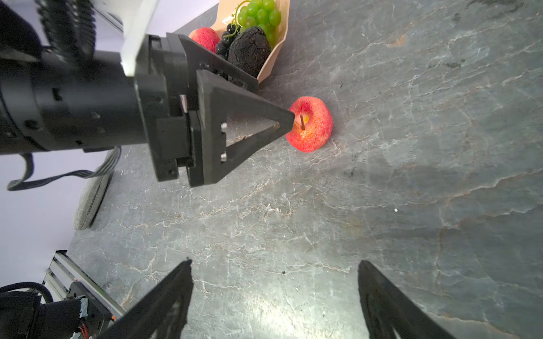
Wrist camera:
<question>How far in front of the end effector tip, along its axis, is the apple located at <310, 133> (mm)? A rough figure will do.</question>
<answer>128 millimeters</answer>
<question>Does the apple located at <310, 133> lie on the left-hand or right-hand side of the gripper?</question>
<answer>Right</answer>
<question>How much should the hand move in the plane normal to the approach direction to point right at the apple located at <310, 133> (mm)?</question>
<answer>40 millimeters to the right / 24 millimeters up</answer>
